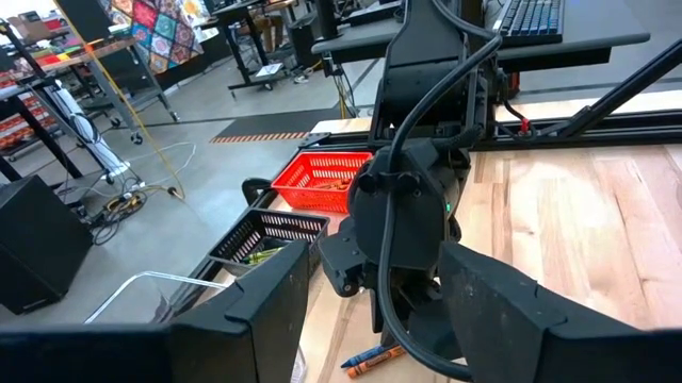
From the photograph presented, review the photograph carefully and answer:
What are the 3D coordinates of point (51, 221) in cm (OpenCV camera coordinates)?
(-178.8, 16.6, 208.8)

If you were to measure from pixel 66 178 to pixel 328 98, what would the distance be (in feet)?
8.526

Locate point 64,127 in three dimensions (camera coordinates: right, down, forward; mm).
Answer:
(-2385, -577, 2912)

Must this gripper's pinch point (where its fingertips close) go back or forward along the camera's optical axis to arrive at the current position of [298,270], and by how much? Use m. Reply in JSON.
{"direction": "back", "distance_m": 0.025}

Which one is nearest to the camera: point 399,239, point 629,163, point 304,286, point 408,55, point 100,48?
point 304,286

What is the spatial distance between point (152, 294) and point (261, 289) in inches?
17.30

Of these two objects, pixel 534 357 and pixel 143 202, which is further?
pixel 143 202

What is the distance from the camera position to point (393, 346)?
1.187ft

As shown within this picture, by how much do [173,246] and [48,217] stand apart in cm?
76.0

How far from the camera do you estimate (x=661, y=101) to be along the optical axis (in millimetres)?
583

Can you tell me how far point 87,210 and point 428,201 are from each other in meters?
3.374

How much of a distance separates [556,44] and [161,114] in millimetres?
4795

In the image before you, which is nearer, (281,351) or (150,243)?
(281,351)

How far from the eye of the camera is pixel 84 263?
222.1 cm

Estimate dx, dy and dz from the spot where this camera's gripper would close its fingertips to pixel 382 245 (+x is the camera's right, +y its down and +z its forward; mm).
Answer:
(14, 13, 107)

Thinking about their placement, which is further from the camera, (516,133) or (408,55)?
(516,133)

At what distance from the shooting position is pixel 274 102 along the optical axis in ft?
12.554

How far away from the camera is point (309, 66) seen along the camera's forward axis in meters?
4.423

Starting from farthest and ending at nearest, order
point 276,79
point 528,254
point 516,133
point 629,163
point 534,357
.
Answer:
1. point 276,79
2. point 516,133
3. point 629,163
4. point 528,254
5. point 534,357

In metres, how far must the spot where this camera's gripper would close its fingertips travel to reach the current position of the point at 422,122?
0.175

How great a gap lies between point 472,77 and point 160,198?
288.9 centimetres

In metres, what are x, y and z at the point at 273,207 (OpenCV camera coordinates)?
(-0.131, 0.025, 0.642)

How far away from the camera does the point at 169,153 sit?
11.220 feet

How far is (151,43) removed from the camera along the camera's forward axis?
191.51 inches

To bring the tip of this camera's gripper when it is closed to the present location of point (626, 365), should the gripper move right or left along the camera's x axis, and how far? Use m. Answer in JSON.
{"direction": "right", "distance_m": 0.026}

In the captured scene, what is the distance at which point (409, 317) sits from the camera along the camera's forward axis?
270 millimetres

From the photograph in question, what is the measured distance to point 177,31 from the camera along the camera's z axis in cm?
503.8
